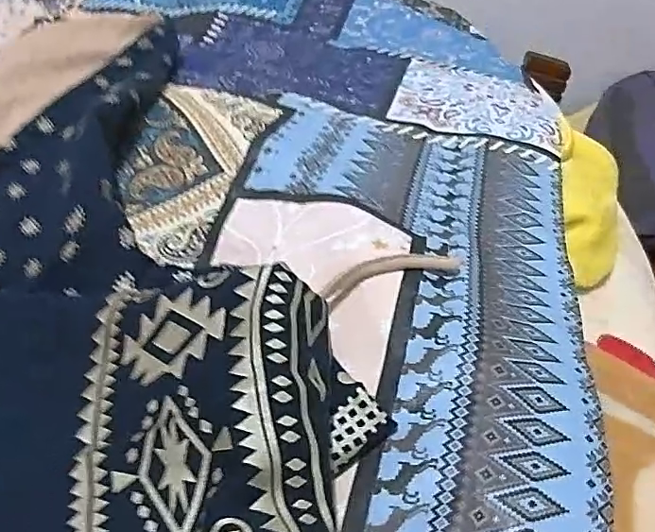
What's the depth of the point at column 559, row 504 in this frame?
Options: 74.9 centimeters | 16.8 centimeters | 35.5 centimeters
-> 16.8 centimeters
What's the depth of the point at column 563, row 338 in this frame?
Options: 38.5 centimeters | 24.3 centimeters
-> 24.3 centimeters
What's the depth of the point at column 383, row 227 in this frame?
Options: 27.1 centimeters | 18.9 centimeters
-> 27.1 centimeters
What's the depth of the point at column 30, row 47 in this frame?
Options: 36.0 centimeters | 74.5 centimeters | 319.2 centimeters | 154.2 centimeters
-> 36.0 centimeters
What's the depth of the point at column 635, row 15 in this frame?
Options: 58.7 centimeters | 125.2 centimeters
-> 125.2 centimeters
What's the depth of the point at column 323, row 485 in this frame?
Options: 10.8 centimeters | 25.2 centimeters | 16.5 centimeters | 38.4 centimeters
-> 16.5 centimeters
